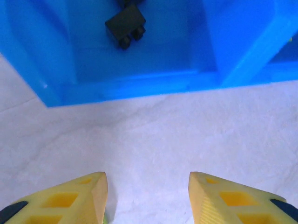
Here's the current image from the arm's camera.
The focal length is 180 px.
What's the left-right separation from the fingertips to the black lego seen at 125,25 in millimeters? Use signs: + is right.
-19
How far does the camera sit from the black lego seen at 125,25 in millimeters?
162
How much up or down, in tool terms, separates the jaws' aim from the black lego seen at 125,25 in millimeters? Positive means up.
71
